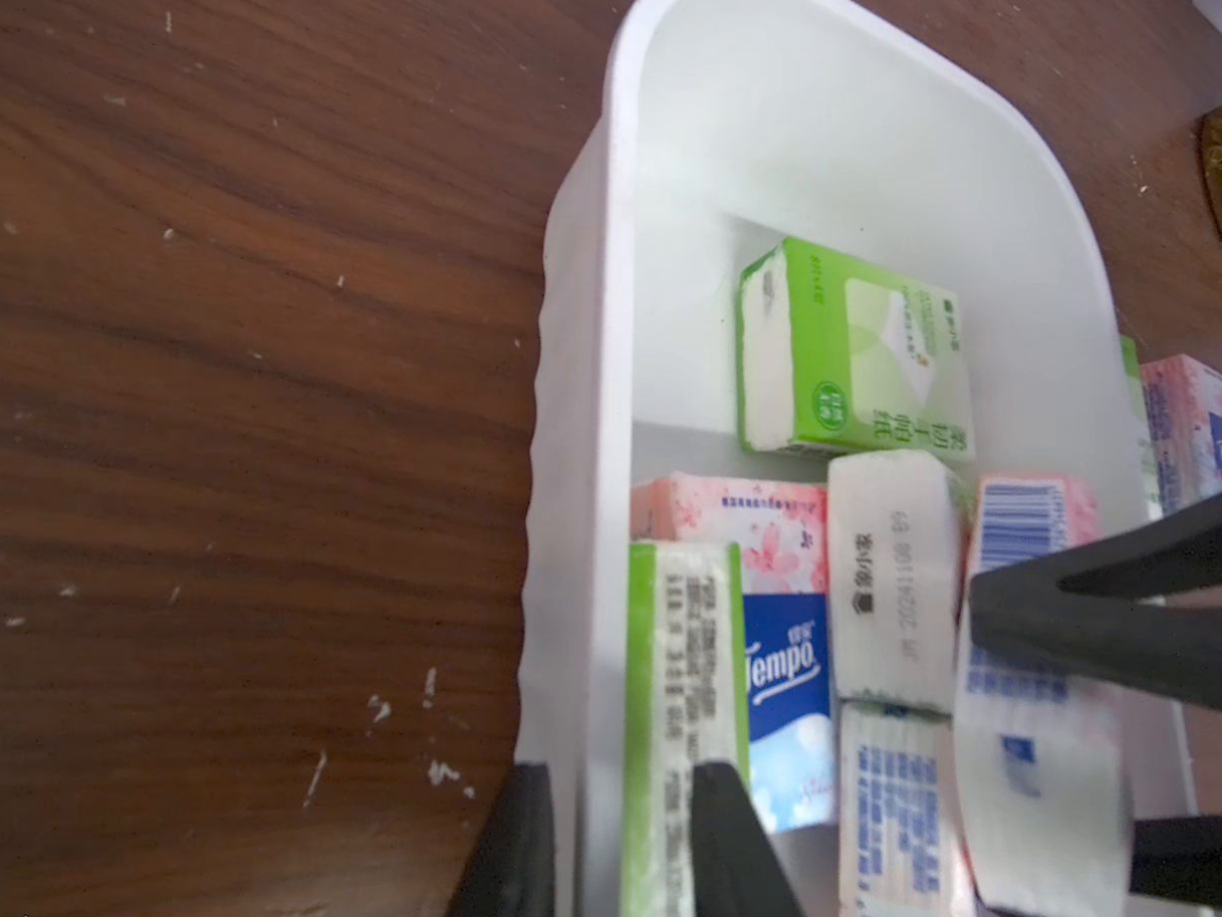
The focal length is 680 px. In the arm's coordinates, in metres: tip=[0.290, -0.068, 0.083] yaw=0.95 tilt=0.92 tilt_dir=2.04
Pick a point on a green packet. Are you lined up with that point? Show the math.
Green packet: at (849, 334)
Where the gripper would land if it went straight down: (627, 771)
Gap right in the image ≈ 0.082 m
Gap up in the image ≈ 0.088 m
Image right, in the arm's axes = (cos(yaw), sin(yaw)) = (cos(0.95), sin(0.95)) = (0.582, 0.813)
Image up, in the arm's axes = (-sin(yaw), cos(yaw)) = (-0.813, 0.582)
Move = gap right × image right + gap up × image up = 0.082 × (0.582, 0.813) + 0.088 × (-0.813, 0.582) = (-0.024, 0.118) m
Target = tip + move = (0.290, -0.068) + (-0.024, 0.118) = (0.266, 0.050) m
Length of the move = √((-0.024)² + 0.118²) = 0.120 m
Lined up (within 0.02 m)? 0.120 ≥ 0.02, so no
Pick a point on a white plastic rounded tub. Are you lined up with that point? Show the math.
White plastic rounded tub: at (782, 118)
Where the gripper would land if it went straight down: (627, 771)
Gap right in the image ≈ 0.057 m
Gap up in the image ≈ 0.140 m
Image right, in the arm's axes = (cos(yaw), sin(yaw)) = (cos(0.95), sin(0.95)) = (0.582, 0.813)
Image up, in the arm's axes = (-sin(yaw), cos(yaw)) = (-0.813, 0.582)
Move = gap right × image right + gap up × image up = 0.057 × (0.582, 0.813) + 0.140 × (-0.813, 0.582) = (-0.081, 0.128) m
Target = tip + move = (0.290, -0.068) + (-0.081, 0.128) = (0.209, 0.060) m
Length of the move = √((-0.081)² + 0.128²) = 0.151 m
Lined up (within 0.02 m)? 0.151 ≥ 0.02, so no
